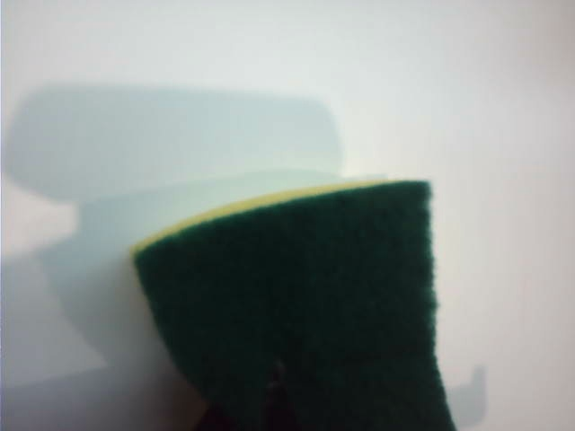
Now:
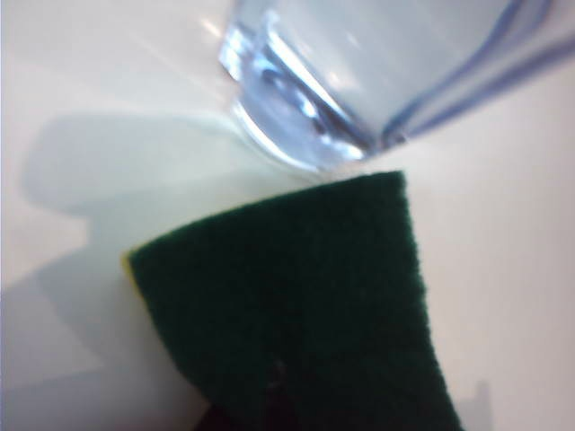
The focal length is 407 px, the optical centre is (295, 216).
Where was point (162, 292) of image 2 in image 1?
on the gripper
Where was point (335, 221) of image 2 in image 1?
moved
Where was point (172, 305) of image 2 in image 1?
on the gripper
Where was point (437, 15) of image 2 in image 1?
out of view
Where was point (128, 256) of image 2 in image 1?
moved
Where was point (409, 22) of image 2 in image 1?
out of view
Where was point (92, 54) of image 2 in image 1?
out of view
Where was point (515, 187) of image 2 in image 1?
out of view
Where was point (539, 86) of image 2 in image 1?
out of view
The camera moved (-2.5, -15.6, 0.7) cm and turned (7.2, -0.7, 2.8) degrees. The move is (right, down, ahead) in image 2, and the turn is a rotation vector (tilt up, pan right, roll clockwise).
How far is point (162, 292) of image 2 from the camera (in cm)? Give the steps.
In image 1: it moves with the camera, so can't triangulate
Depth by eye ≈ 8.1 cm
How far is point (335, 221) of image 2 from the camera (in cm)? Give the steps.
In image 1: it moved, so can't triangulate
Depth by eye ≈ 9.6 cm
